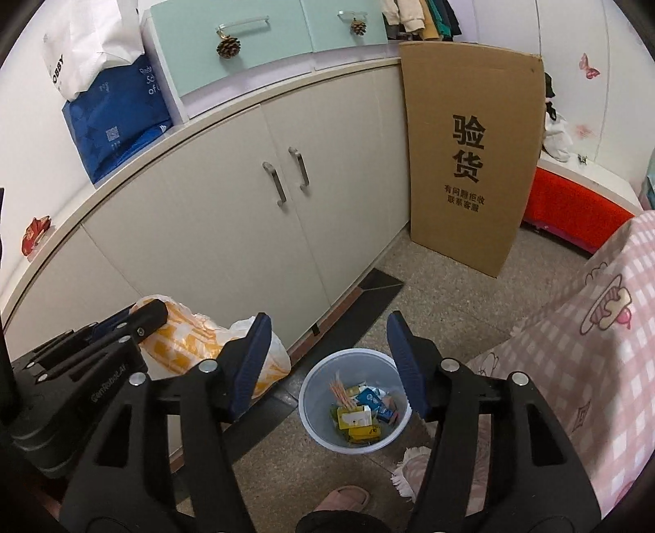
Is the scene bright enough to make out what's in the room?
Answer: Yes, the room is well lit and most things are easy to make out.
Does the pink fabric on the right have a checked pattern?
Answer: Yes, it has a pink and white checked pattern.
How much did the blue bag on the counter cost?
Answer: I can't tell its price from the photo.
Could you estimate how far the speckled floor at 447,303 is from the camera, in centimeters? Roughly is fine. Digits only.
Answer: 85
